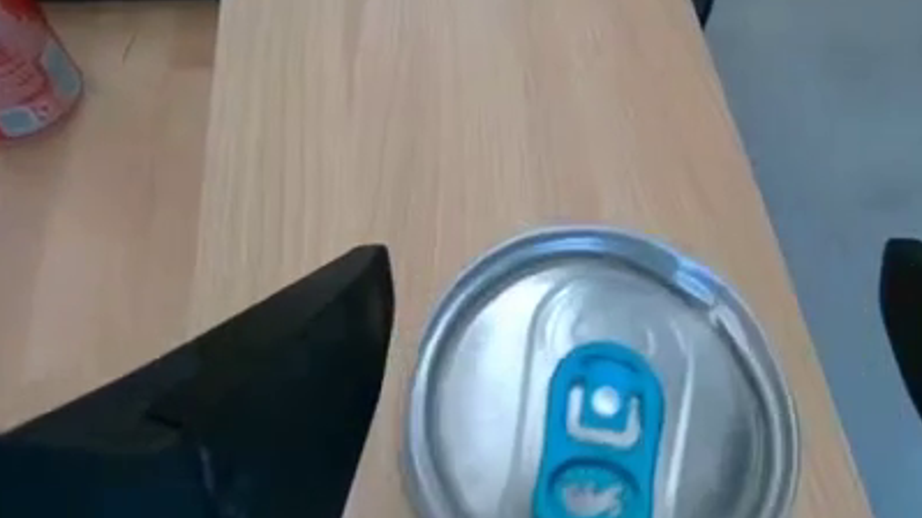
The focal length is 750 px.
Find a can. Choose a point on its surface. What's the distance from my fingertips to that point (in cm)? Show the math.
Where the fingertips would meet: pixel (634, 292), depth ≈ 10.9 cm
Can: pixel (599, 449), depth ≈ 21.2 cm
Ahead = object depth - fingertip depth = 21.2 - 10.9 = 10.3 cm
Right of the fingertips ≈ 0.0 cm
Down from the fingertips ≈ 6.2 cm
Total distance = sqrt(ahead^2 + right^2 + down^2) = sqrt(10.3^2 + 0.0^2 + 6.2^2) = 12.0 cm
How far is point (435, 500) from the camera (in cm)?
20.4
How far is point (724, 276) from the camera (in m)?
0.252
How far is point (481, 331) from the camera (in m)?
0.232
